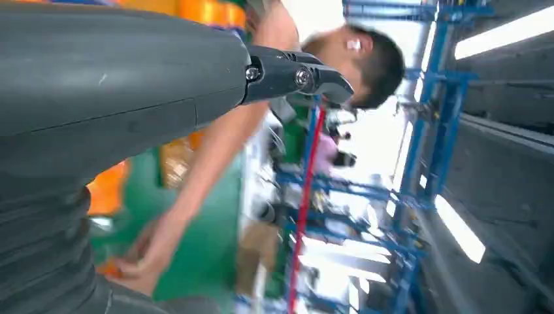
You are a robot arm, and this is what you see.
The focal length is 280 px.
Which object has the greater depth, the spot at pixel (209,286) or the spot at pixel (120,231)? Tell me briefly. That's the spot at pixel (209,286).
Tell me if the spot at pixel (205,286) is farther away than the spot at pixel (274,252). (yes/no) No
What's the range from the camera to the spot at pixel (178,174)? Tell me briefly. 528 millimeters.
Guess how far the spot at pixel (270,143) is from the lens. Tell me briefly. I'd say 1100 millimeters.
